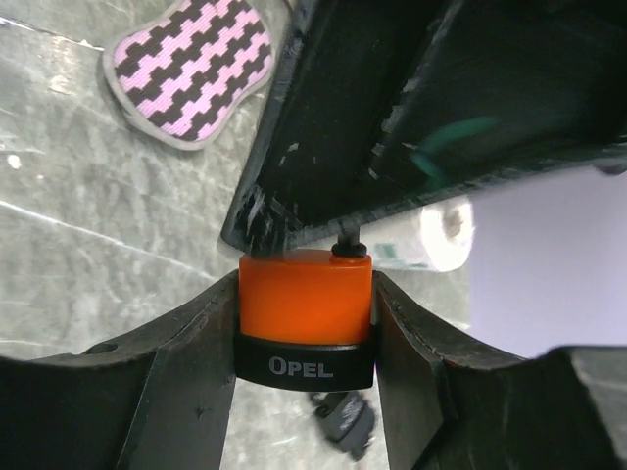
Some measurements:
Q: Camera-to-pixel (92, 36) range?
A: Around 0.261 m
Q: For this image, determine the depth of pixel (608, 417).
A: Around 0.031 m
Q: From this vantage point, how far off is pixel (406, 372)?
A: Around 0.088 m
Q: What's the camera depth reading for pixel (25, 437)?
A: Around 0.045 m
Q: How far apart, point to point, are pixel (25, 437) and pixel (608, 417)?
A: Around 0.061 m
